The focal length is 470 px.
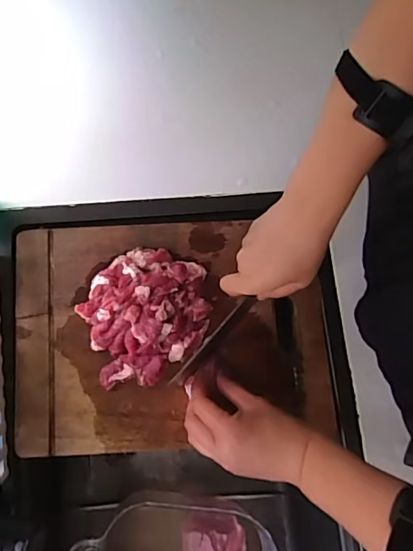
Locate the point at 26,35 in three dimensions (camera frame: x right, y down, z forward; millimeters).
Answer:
(-282, -375, 669)

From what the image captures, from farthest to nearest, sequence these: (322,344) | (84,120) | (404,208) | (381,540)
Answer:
(84,120)
(322,344)
(404,208)
(381,540)

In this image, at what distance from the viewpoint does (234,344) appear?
570mm

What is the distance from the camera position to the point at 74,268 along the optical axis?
55.4 centimetres

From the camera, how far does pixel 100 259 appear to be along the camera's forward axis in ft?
1.839

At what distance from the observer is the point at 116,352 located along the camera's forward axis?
0.539 meters

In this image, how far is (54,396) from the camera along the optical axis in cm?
53.3

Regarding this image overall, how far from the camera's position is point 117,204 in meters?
0.574

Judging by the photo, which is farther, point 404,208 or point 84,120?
point 84,120

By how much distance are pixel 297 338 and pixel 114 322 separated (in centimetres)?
22.1

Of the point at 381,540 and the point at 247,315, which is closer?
the point at 381,540

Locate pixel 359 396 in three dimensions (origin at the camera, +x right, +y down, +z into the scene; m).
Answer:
(0.170, 0.136, 0.586)

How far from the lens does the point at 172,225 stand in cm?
57.9

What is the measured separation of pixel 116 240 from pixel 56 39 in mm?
339

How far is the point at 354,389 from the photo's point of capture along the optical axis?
59.0cm

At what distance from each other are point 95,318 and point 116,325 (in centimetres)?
2.6

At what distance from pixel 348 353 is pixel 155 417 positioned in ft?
0.784

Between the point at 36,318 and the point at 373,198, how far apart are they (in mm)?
394

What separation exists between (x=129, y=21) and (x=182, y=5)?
7.6 cm

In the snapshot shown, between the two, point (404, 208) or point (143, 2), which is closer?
point (404, 208)

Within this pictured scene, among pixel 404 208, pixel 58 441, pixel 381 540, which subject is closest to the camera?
pixel 381 540

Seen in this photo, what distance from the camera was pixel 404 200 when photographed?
463 mm

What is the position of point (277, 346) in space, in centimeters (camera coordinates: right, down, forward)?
(7.9, 8.2, 58.4)
